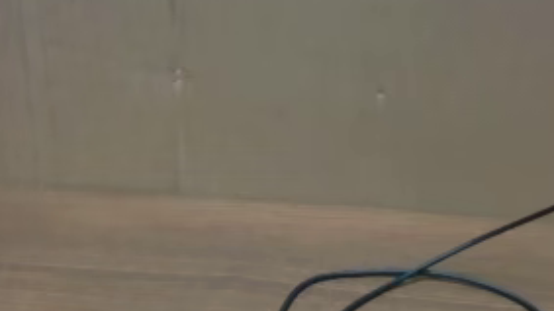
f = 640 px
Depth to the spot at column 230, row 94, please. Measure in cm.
61.8 cm
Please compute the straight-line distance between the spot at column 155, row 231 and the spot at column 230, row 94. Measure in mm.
149 mm
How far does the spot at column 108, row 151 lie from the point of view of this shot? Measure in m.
0.650 m
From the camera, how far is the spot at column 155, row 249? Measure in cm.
53.6 cm
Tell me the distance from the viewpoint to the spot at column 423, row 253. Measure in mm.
539 mm
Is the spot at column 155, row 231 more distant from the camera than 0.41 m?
yes
